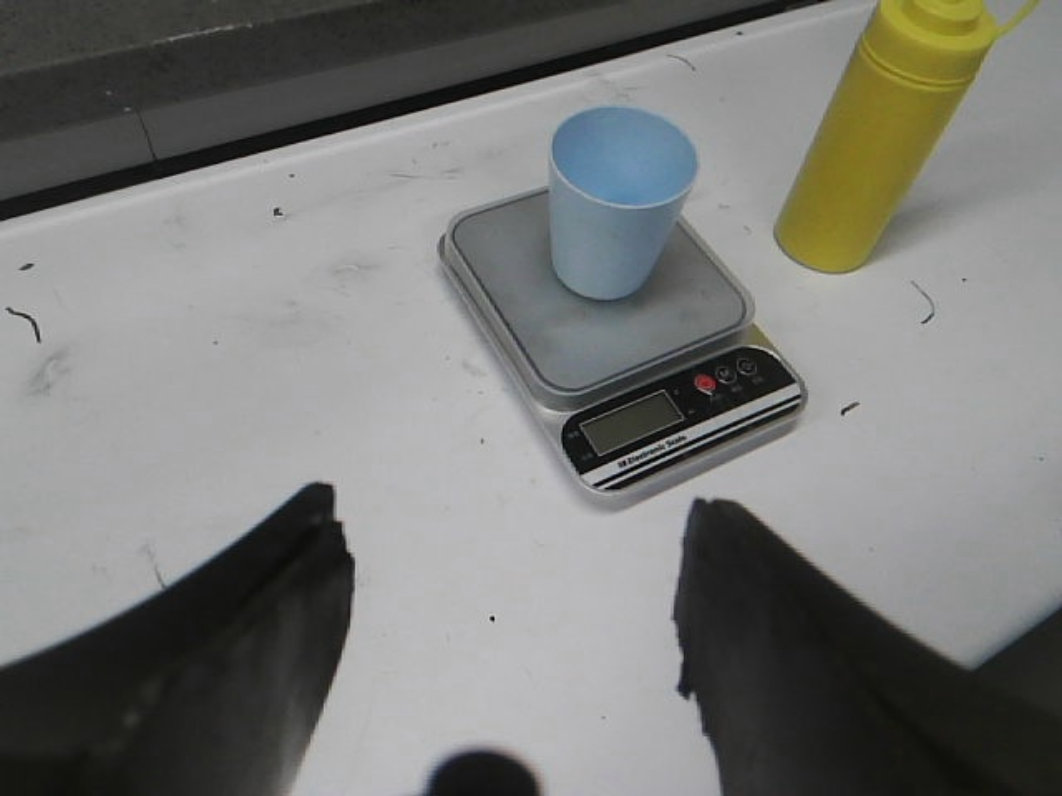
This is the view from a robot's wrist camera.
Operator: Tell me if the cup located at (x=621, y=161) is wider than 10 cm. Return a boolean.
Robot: false
